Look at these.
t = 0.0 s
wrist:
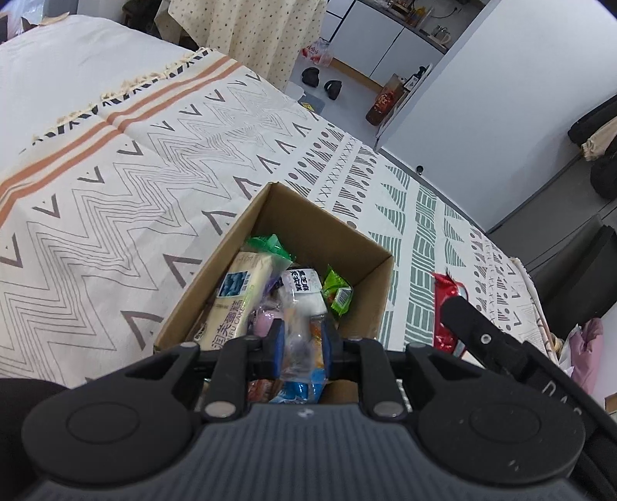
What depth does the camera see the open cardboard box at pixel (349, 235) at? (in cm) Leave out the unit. 29.8
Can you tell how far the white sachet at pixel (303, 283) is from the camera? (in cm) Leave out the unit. 31.0
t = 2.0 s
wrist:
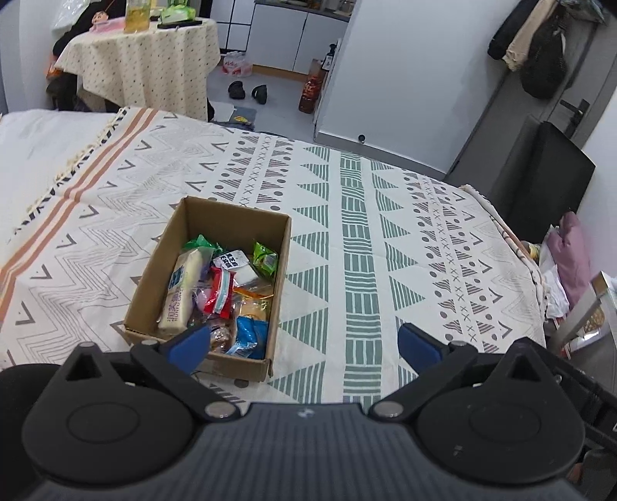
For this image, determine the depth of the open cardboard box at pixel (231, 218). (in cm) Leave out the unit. 38.2
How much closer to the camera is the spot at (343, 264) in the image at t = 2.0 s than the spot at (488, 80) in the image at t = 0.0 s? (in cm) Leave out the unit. 53.9
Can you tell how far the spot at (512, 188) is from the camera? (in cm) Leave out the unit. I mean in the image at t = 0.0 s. 137.5
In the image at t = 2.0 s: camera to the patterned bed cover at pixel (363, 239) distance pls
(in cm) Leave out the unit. 54.2
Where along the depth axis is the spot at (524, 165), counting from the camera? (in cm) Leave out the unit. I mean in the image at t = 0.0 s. 124.4
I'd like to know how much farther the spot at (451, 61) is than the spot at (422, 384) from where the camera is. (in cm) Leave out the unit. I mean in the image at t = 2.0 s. 109.8
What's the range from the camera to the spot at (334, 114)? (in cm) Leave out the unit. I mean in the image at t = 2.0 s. 156.1
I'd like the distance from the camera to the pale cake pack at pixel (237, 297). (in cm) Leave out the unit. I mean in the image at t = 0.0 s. 24.5
